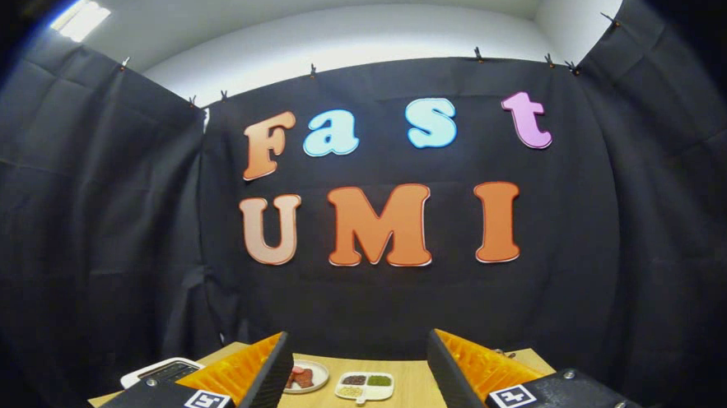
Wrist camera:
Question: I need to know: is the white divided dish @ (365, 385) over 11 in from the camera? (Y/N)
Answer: Y

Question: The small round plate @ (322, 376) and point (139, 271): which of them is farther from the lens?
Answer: point (139, 271)

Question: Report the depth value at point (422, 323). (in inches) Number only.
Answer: 33.4

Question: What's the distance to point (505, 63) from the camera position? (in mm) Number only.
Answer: 977

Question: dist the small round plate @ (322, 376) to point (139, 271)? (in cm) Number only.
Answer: 90.7

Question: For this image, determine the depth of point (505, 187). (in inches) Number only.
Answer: 34.1

